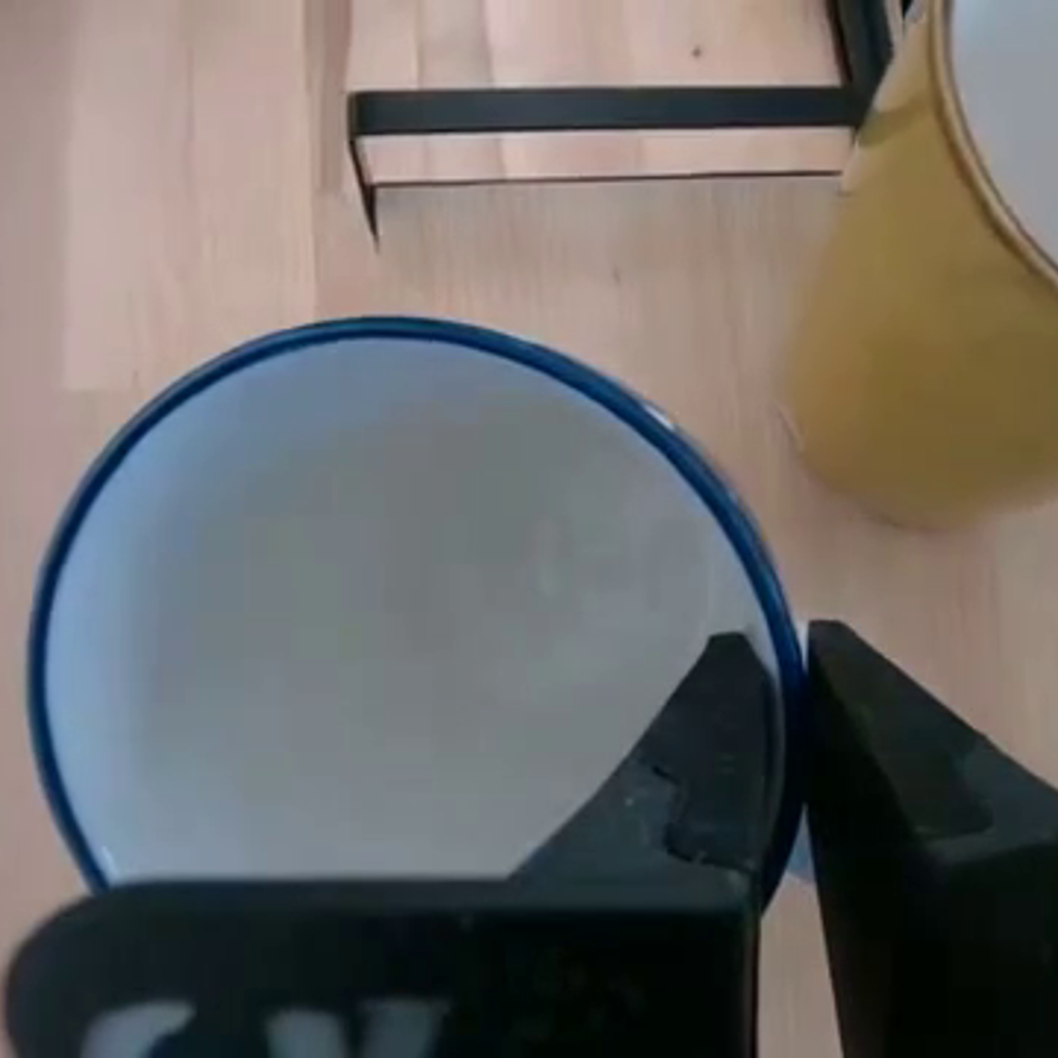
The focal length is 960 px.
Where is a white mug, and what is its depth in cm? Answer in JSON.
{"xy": [409, 556], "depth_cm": 12.0}
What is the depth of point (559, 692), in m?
0.120
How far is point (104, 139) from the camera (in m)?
0.397
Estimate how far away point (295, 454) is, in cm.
11.3
